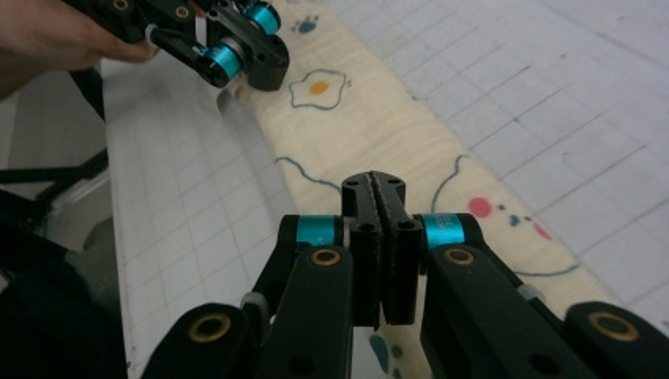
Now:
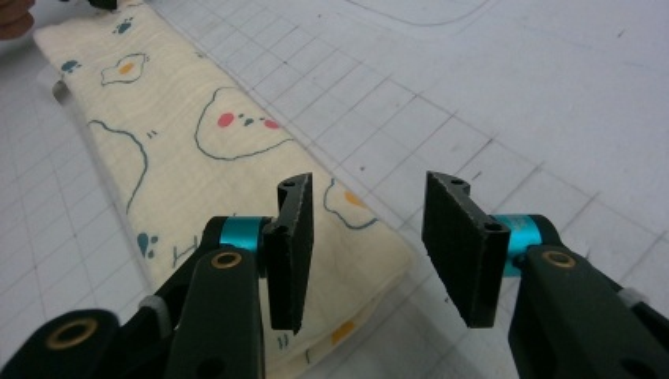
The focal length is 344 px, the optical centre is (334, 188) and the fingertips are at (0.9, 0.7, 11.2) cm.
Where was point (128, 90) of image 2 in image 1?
[325, 121]
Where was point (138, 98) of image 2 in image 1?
[338, 136]
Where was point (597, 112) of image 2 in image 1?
out of view
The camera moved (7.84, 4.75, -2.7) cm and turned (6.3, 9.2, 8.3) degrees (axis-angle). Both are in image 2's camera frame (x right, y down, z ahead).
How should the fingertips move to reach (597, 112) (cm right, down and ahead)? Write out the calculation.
In image 1: out of view, so can't triangulate
Depth by eye ~ 12.4 cm
Right of the camera = (x - centre x) * depth / focal length = (597 - 334) * 12.4 / 344 = 9.5 cm
Down from the camera = (y - centre y) * depth / focal length = (112 - 188) * 12.4 / 344 = -2.7 cm
From the fingertips = (right, down, depth) - fingertips = (9.5, -2.7, 12.4) - (0.9, 0.7, 11.2) = (8.6, -3.4, 1.2) cm
If I closed now, would that point be between the fingertips? no
